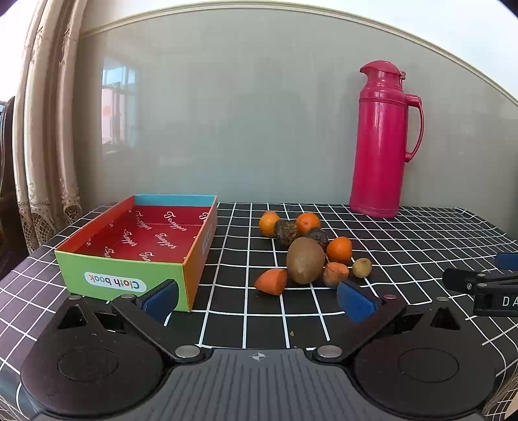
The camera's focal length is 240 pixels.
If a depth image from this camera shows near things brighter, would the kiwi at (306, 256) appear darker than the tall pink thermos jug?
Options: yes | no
no
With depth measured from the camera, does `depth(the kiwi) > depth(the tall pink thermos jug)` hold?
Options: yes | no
no
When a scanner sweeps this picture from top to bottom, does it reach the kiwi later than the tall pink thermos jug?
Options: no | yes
yes
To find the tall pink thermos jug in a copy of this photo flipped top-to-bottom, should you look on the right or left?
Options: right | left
right
